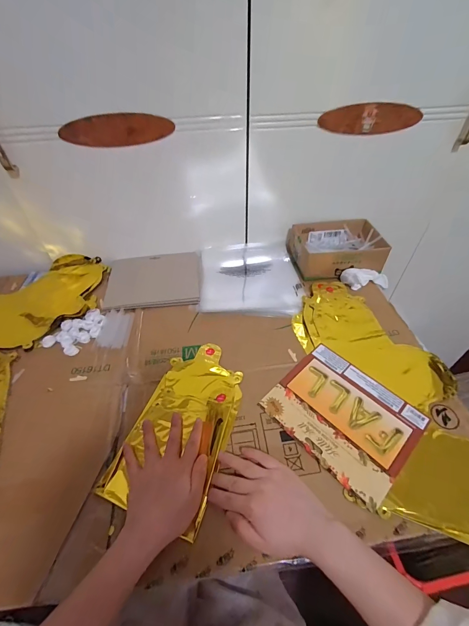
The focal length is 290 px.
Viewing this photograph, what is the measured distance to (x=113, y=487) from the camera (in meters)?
0.368

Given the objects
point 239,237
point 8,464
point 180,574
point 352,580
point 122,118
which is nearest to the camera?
point 352,580

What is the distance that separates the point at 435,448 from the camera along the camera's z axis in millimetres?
389

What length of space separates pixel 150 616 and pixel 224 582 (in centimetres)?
11.3

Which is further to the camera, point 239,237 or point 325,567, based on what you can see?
point 239,237

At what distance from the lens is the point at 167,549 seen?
329 millimetres

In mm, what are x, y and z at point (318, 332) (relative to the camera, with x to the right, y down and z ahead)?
(157, 36, 539)

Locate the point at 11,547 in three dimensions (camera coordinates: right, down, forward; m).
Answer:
(-0.258, 0.272, 0.335)

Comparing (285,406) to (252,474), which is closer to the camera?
(252,474)

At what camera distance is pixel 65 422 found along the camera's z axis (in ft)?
1.418

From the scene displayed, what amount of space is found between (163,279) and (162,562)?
19.72 inches

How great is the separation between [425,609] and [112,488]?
34.6 cm

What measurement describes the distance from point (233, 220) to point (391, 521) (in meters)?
0.589

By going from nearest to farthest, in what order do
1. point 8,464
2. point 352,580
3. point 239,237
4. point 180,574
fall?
point 352,580
point 180,574
point 8,464
point 239,237

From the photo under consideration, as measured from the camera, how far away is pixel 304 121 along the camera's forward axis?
62.7 cm

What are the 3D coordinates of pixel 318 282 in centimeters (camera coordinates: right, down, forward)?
(18.5, -6.8, 63.6)

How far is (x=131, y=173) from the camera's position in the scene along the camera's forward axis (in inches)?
22.74

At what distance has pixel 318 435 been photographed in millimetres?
407

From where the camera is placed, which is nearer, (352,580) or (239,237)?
(352,580)

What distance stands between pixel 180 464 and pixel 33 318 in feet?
1.378

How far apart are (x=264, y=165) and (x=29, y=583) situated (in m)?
0.787

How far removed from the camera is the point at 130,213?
0.645 metres

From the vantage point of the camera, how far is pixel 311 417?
16.70 inches
